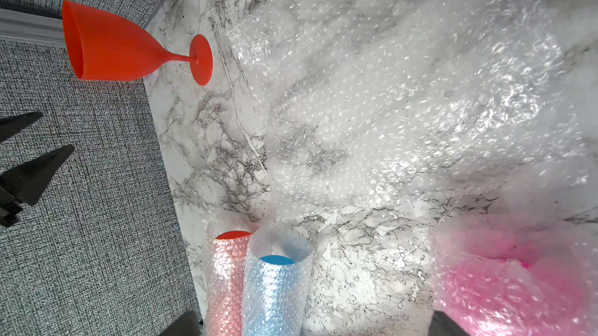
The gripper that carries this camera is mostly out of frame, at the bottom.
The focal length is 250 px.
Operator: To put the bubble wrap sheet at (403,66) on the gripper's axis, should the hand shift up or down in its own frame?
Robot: up
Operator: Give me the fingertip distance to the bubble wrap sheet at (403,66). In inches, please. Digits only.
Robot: 8.8
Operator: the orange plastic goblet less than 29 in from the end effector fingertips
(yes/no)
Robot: yes
